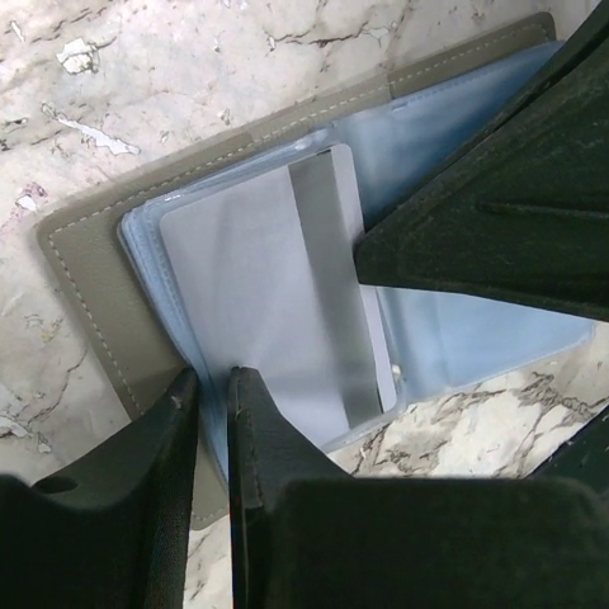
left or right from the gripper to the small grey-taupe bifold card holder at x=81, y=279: left
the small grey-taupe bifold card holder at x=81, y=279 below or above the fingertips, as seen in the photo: above
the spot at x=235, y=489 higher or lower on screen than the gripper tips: lower
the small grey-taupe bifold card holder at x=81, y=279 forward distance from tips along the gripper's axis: 1.3 cm
